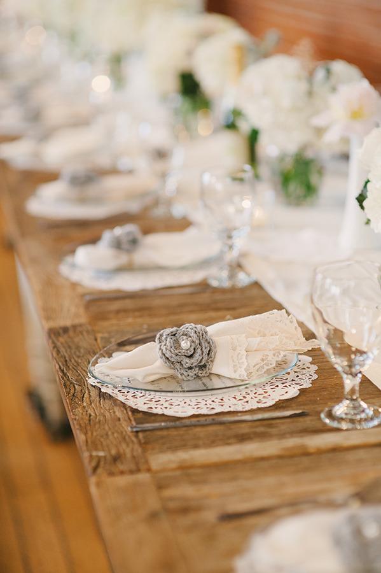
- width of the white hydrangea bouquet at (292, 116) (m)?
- 0.15 metres
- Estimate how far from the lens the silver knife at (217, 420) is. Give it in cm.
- 149 centimetres
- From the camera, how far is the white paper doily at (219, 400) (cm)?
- 153 centimetres
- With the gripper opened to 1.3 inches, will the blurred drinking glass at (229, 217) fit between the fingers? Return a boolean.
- false
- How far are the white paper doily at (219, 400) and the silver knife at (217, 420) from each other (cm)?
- 5 centimetres
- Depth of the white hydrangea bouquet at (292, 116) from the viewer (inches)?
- 91 inches
